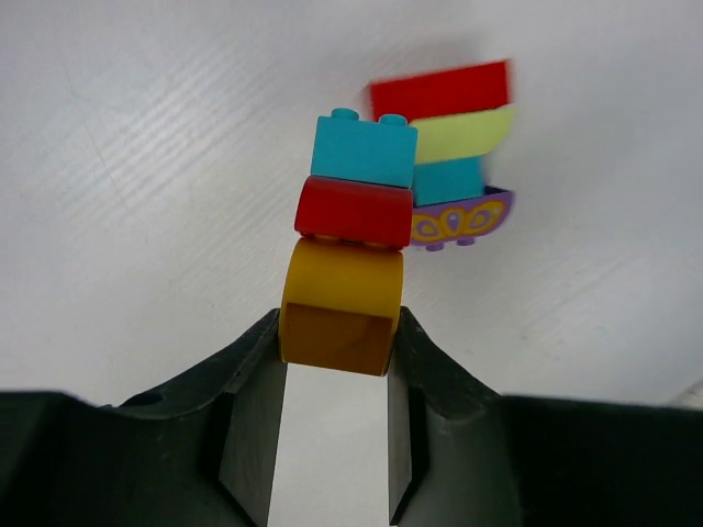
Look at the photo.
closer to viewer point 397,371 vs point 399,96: point 397,371
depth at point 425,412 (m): 0.066
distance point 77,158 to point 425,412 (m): 0.223
